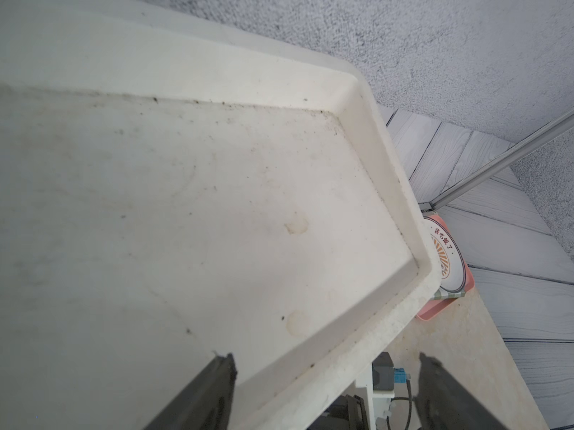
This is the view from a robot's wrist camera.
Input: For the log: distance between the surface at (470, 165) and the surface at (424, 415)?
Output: It comes to 68.4 cm.
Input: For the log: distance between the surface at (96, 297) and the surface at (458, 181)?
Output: It comes to 79.2 cm.
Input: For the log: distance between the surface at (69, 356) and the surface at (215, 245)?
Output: It comes to 6.1 cm.
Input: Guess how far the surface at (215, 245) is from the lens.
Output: 12.5 cm.
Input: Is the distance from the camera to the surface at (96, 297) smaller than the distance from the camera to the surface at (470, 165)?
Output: Yes
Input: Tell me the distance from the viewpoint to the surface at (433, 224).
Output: 61.8 cm, roughly.
